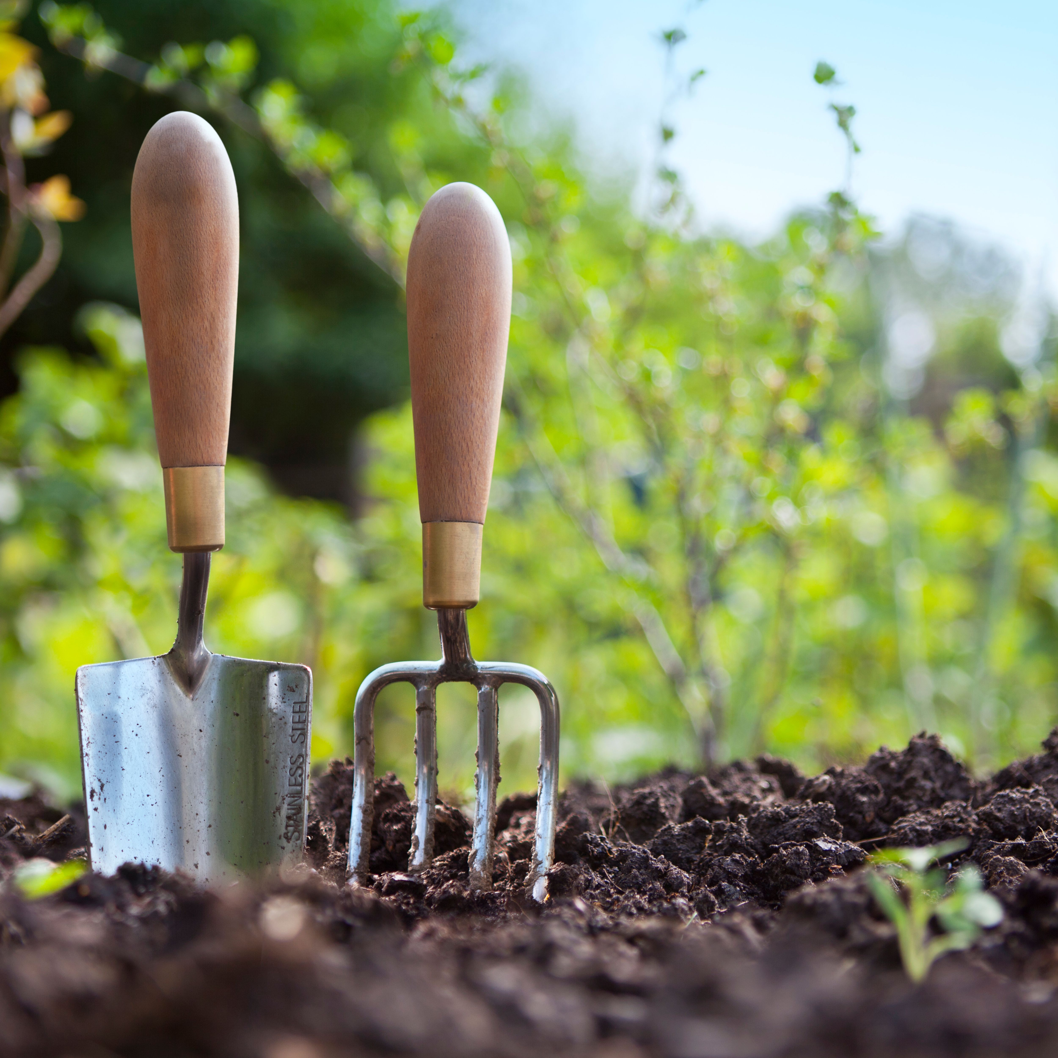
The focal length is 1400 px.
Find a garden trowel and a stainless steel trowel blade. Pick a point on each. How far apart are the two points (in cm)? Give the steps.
Garden trowel: pixel (193, 705), depth ≈ 48.0 cm
Stainless steel trowel blade: pixel (195, 766), depth ≈ 47.3 cm
Difference in the image plane ≈ 2.0 cm
Depth difference = 48.0 − 47.3 = 0.7 cm
Straight-line distance = √(difference in the image plane² + depth difference²) = √(2.0² + 0.7²) = 2.1 cm
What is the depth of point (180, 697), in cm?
48.1
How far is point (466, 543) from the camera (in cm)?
45.4
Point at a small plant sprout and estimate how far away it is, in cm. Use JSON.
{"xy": [930, 903], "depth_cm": 37.6}
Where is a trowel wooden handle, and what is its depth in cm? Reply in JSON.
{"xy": [189, 314], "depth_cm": 46.3}
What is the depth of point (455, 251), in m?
0.44
